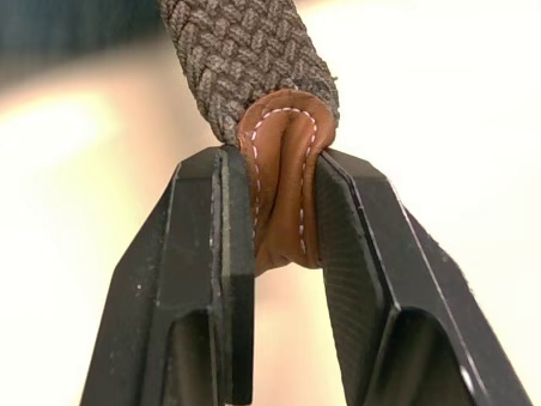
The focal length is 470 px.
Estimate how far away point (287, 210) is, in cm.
9.2
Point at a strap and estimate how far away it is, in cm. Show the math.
Location: (229, 12)
Endpoints: (184, 71), (303, 26)
Apparent size = √((303 - 184)² + (71 - 26)²) = 127 px
Actual size ≈ 2.9 cm
Distance from the camera = focal length · actual size / apparent size = 470 · 2.9 / 127 = 10.7 cm
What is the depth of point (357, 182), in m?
0.07
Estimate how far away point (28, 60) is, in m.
0.15
